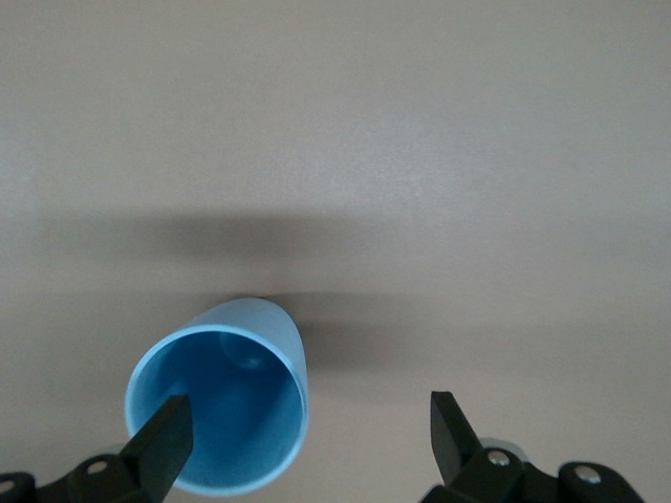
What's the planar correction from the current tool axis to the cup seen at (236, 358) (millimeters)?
56 mm left, then 23 mm down.
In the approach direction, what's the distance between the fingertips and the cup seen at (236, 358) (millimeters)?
Approximately 105 mm.
